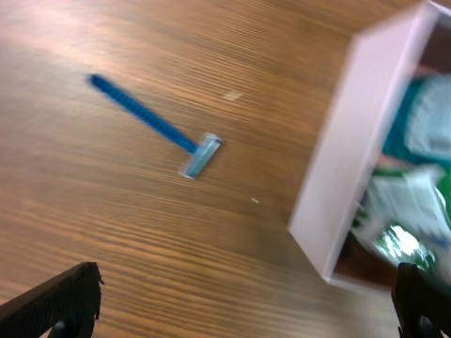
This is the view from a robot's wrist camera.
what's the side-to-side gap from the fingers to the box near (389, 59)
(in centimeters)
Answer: 9.7 centimeters right
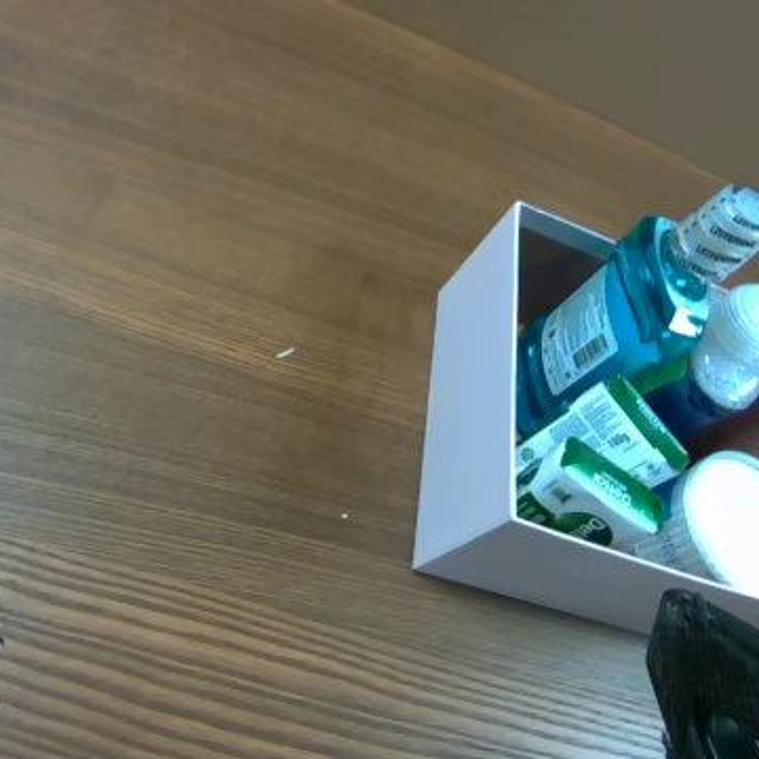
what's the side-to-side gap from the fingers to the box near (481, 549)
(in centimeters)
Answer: 7.2 centimeters right
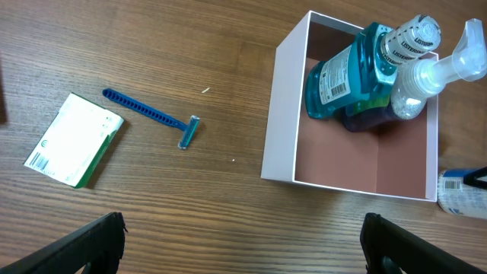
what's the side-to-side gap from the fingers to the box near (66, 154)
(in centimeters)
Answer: 18.1 centimeters left
